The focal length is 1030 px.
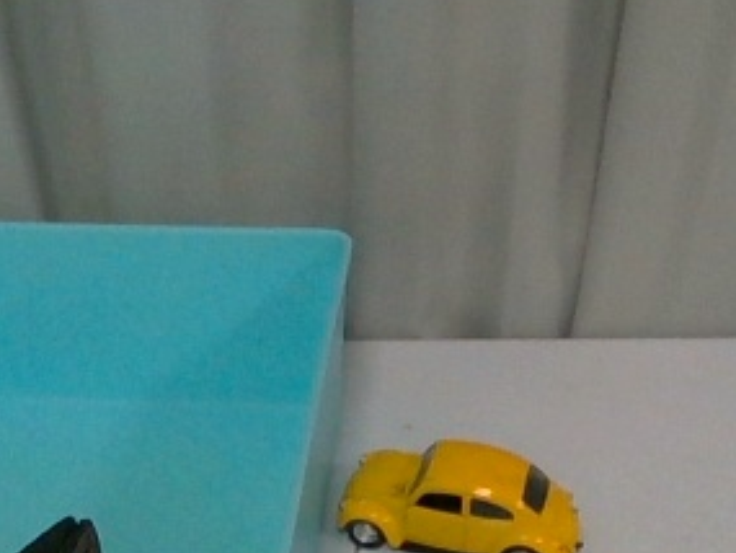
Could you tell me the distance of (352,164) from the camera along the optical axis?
53.8 cm

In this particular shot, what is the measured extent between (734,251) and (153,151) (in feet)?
1.032

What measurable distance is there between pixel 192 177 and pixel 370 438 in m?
0.164

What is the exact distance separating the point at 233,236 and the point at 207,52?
0.092 meters

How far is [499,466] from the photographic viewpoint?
43.7cm

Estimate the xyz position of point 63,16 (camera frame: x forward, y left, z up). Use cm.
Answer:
(50.6, 14.7, 12.5)

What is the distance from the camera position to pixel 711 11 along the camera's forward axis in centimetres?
47.8

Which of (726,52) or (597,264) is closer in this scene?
(726,52)

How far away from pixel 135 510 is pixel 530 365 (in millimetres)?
229

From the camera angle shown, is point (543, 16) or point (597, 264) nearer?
point (543, 16)

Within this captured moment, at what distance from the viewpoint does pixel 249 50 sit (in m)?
0.506

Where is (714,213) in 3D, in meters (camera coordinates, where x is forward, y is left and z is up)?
(0.541, -0.184, 0.033)

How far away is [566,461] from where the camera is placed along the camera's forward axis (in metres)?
0.505

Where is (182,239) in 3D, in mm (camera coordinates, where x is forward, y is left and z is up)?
(491, 87, 17)

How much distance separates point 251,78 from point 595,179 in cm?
18.3

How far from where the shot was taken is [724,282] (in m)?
0.570

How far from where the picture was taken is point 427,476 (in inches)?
17.13

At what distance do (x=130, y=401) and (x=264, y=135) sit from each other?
0.155 metres

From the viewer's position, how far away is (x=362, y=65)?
1.635 feet

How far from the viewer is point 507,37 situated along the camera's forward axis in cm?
49.2
